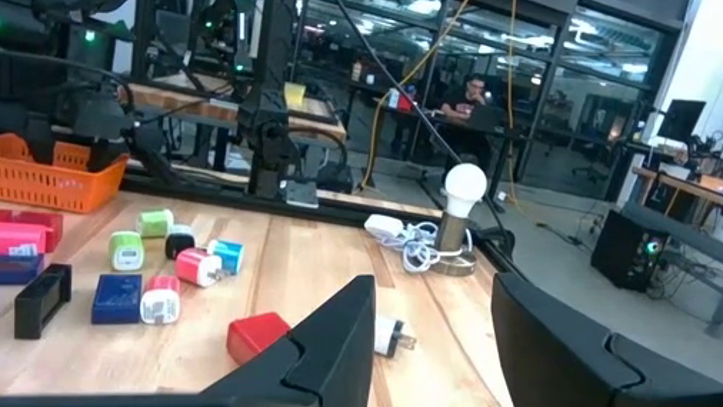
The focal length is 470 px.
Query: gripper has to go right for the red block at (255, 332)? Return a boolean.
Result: False
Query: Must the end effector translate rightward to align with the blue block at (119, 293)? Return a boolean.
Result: False
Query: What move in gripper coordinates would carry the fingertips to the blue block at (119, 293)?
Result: 25.8 centimeters left, 14.2 centimeters down and 26.2 centimeters forward
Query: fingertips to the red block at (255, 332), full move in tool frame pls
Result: 13.2 centimeters left, 16.1 centimeters down and 23.2 centimeters forward
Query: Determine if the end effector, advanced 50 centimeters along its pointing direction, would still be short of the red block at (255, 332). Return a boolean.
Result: False
